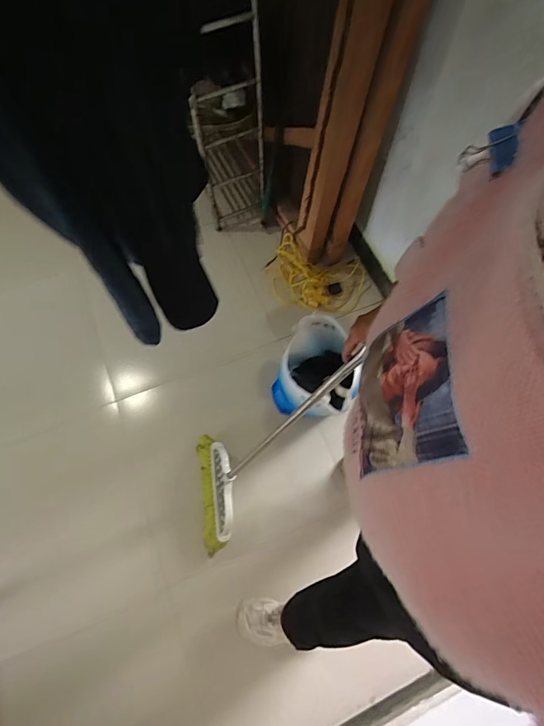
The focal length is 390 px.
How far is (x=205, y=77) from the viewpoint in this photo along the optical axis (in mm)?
1055

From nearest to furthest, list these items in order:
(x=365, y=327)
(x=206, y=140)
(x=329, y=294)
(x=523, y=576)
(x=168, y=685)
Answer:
(x=523, y=576) < (x=365, y=327) < (x=168, y=685) < (x=206, y=140) < (x=329, y=294)

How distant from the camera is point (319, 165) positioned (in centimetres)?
113.7

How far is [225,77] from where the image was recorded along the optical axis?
1095 mm

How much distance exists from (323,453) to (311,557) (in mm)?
294

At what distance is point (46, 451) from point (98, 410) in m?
0.187

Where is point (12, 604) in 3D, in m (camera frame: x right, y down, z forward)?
(-0.697, 0.646, 1.057)

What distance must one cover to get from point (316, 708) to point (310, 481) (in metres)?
0.544

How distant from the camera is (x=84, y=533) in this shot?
1113mm

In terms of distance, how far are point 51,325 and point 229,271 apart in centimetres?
105.6

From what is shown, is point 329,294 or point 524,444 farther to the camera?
point 329,294

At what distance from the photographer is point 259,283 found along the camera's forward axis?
4.723ft

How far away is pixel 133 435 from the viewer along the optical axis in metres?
1.255

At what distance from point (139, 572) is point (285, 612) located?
428 millimetres

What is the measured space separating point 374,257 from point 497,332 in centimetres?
131.7

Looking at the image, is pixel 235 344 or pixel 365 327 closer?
pixel 365 327

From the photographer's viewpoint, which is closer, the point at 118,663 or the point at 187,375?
the point at 118,663

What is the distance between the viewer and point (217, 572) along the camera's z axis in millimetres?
1097

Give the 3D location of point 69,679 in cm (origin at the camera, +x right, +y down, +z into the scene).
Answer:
(-52.2, 81.6, 101.6)

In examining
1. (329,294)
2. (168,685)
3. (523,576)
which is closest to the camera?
(523,576)

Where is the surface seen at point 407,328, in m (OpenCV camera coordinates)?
(0.098, -0.025, 0.284)

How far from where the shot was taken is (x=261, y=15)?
102.0 centimetres

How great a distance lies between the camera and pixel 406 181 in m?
1.106
